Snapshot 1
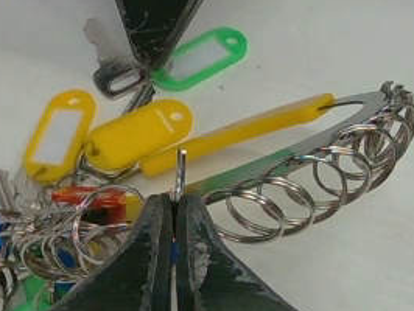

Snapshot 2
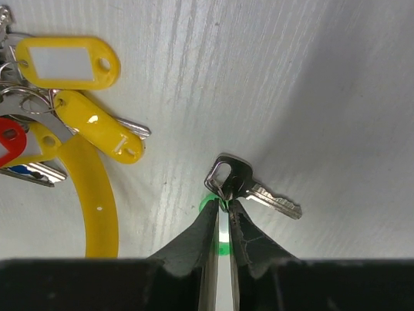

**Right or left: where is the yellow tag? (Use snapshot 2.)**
Left

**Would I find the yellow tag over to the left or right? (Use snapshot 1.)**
Left

